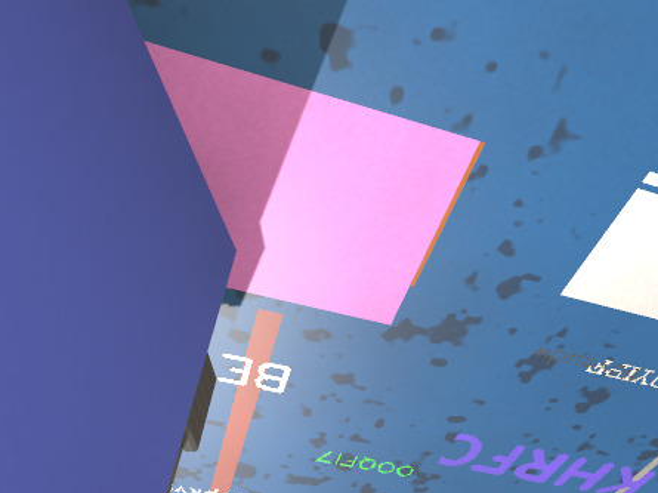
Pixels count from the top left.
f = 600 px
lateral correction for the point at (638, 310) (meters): 0.032 to the right
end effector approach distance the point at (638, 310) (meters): 0.009
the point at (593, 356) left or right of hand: right
